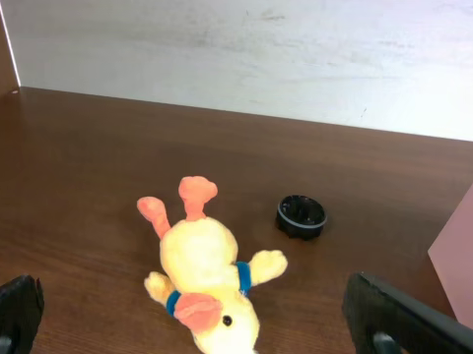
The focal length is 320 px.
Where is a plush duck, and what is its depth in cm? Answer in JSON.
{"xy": [204, 270], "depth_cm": 24.5}
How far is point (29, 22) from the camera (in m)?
0.625
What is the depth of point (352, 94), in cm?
55.8
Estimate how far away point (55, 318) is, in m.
0.262
